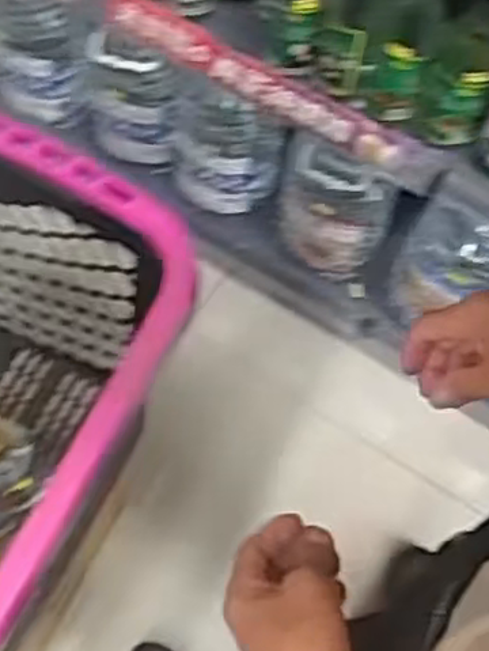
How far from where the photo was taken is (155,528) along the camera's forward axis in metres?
1.307

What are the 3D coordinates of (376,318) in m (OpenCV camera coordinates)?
(0.196, -0.013, 1.343)

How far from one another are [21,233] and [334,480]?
2.246 ft

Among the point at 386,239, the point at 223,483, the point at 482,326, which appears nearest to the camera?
the point at 482,326

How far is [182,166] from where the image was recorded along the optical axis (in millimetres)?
1242

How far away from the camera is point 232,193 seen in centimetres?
127.6

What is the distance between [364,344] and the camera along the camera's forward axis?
1.397 m

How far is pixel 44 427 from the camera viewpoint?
1.068 metres

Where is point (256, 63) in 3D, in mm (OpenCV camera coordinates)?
(14, -307, 1022)

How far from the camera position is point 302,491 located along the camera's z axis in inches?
53.76

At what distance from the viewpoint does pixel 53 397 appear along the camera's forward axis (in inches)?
43.93

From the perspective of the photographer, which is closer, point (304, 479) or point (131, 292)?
point (131, 292)

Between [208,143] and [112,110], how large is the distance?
183mm

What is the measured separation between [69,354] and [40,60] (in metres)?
0.462

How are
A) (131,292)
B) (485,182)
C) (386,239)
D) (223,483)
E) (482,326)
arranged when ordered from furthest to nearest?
(223,483) > (386,239) > (485,182) > (131,292) > (482,326)

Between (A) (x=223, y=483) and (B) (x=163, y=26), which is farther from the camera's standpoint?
(A) (x=223, y=483)

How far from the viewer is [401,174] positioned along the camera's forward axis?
104.2 cm

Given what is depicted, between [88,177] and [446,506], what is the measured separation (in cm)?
85.8

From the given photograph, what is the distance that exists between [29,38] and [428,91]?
2.057 feet

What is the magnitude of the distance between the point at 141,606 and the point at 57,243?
0.634 m

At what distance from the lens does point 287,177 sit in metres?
1.170

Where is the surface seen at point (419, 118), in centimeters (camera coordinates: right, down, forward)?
(19.4, -22.9, 97.8)
